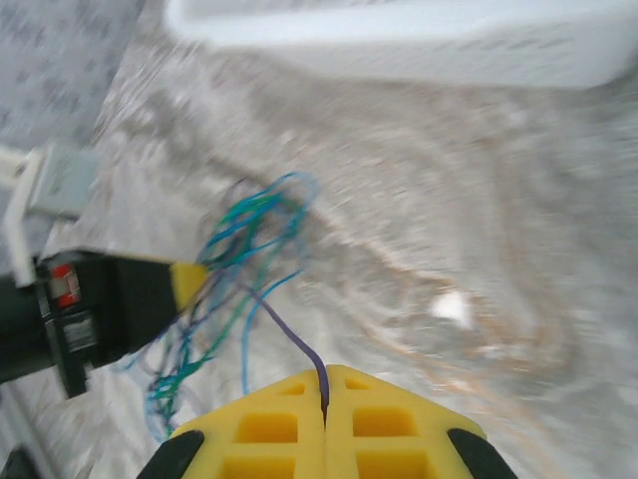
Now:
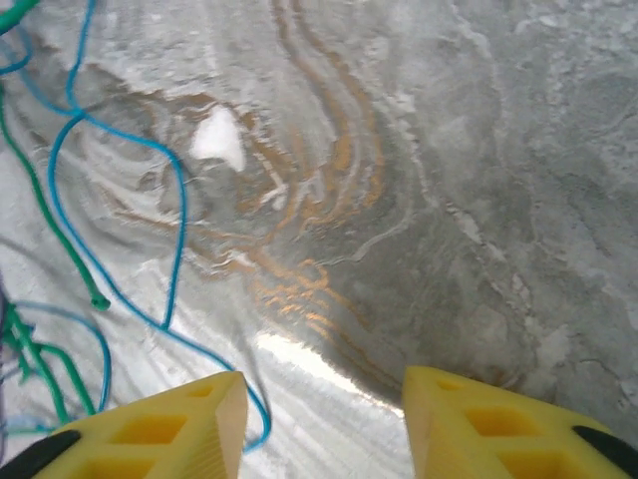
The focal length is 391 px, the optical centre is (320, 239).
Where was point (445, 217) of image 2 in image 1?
[613, 385]
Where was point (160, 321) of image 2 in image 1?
hidden
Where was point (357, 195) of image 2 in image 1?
[551, 361]
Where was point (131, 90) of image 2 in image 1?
[390, 265]
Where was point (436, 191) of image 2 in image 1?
[607, 369]
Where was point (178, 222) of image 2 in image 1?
[413, 352]
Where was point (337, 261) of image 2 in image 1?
[534, 399]
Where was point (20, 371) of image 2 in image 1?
hidden
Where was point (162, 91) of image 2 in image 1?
[415, 271]
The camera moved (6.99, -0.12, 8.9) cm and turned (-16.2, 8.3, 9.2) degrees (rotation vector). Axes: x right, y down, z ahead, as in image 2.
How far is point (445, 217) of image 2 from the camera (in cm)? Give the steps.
In image 1: (613, 385)
Lens distortion: small
Without the rotation = (613, 385) rotated by (16.2, -8.3, -9.2) degrees = (531, 224)
Shift in x = 531 - 445 = 86 px
Pixels from centre = 531 - 320 = 211 px
Depth = (focal length · move right - pixels from centre · move ahead) / shift = (391 · 6.99 - 211 · 8.9) / 86 = (2733.09 - 1877.9) / 86 = 855.19 / 86 = 9.9 cm
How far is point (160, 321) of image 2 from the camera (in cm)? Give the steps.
In image 1: hidden, so can't triangulate
Depth ≈ 13.7 cm
